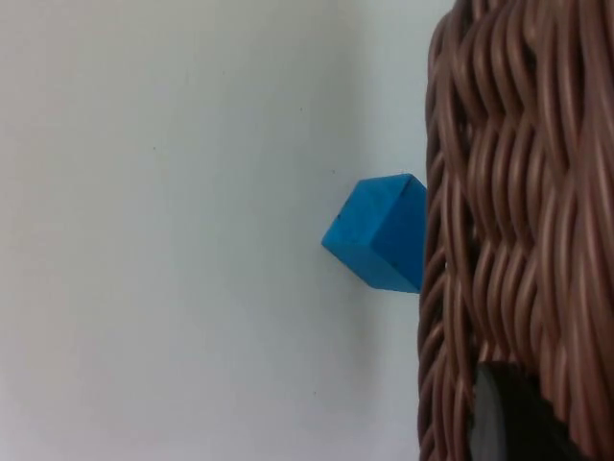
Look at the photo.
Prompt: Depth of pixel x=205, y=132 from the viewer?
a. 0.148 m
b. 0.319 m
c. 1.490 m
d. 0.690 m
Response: b.

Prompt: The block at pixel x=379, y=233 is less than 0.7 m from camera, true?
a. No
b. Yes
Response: b.

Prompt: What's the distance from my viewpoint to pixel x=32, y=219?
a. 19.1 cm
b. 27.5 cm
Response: b.

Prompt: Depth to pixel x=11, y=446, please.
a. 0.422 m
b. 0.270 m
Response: b.

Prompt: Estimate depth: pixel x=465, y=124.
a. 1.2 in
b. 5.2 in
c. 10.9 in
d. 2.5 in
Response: b.

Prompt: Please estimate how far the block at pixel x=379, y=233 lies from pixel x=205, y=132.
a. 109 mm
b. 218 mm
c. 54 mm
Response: a.

